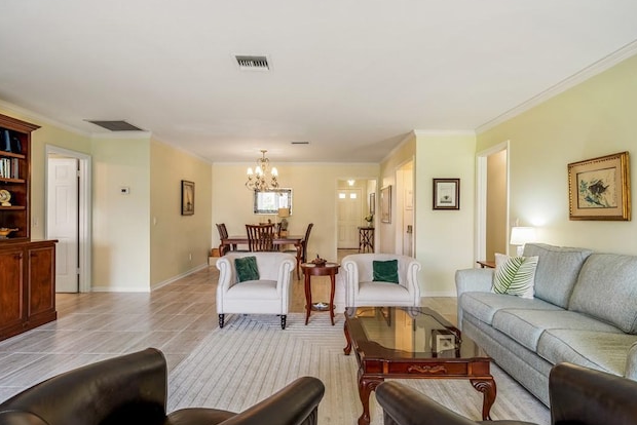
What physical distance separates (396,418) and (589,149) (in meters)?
3.03

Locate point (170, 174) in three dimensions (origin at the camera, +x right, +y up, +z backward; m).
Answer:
(-2.63, 0.68, -6.12)

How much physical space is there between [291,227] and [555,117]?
19.5 feet

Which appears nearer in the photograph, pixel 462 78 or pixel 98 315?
pixel 462 78

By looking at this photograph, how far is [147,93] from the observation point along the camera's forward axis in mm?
3541

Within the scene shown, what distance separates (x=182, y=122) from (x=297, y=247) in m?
3.00

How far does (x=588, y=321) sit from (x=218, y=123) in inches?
176

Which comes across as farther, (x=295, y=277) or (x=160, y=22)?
(x=295, y=277)

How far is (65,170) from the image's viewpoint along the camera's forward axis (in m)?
5.28

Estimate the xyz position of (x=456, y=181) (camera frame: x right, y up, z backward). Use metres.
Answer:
(2.06, 0.47, -5.12)

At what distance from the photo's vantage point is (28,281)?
364 centimetres

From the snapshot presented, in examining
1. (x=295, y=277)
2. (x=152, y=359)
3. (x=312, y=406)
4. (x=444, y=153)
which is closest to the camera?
(x=312, y=406)

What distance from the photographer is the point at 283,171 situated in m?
8.38

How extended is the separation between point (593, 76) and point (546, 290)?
1854mm

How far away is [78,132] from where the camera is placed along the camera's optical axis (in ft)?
16.8

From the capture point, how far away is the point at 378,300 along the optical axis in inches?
146

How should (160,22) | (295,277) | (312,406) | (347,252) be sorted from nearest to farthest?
(312,406) < (160,22) < (295,277) < (347,252)

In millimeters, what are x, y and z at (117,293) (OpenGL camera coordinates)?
(-3096, -1244, -5315)

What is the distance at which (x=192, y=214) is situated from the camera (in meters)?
7.14

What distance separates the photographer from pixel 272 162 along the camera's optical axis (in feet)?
26.9

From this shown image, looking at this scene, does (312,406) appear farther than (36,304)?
No

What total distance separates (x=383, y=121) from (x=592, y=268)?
287 centimetres

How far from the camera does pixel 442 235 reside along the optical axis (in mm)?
5172
